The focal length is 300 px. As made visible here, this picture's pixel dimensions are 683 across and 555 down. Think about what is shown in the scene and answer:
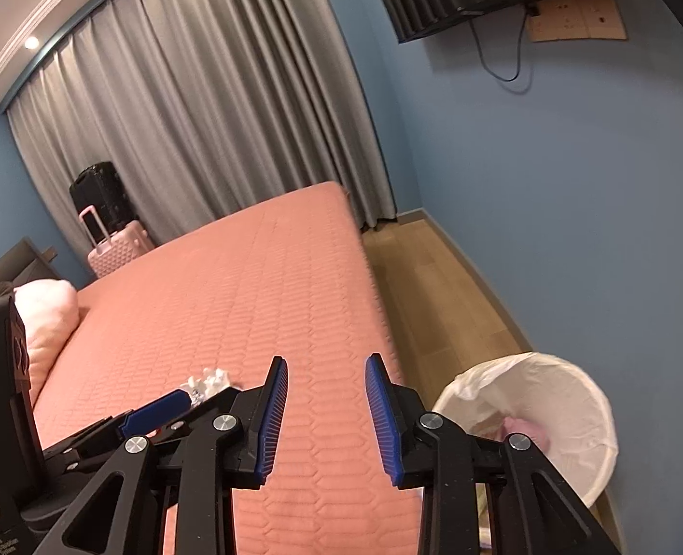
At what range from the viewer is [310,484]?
29.3 centimetres

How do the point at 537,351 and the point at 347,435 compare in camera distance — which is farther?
the point at 537,351

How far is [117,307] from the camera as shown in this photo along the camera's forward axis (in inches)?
36.26

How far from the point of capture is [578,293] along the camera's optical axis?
21.37 inches

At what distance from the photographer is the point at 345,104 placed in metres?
1.47

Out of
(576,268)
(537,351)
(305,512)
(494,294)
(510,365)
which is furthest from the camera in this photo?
(494,294)

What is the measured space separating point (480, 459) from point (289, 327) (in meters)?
0.50

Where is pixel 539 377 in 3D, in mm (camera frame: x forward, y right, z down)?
(334, 281, 135)

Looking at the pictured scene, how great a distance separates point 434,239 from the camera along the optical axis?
5.219ft

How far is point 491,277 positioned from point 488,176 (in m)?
0.41

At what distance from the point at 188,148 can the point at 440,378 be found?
172.1 centimetres

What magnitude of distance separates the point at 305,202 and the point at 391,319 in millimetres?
585

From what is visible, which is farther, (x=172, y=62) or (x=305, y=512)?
(x=172, y=62)

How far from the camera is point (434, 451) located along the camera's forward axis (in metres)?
0.07

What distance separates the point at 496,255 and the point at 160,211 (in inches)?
74.36

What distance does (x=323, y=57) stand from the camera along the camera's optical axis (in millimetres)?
1297

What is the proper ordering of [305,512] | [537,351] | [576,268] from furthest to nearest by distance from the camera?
[537,351] > [576,268] > [305,512]

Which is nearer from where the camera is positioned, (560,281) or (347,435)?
(347,435)

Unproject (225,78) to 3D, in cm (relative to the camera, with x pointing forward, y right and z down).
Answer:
(129.8, -61.9, -112.0)

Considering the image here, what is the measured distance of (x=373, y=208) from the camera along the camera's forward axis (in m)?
1.81

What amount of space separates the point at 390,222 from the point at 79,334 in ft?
5.99

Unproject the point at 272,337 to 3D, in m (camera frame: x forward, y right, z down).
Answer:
(0.535, -0.126, 0.110)

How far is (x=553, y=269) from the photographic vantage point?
2.062 ft
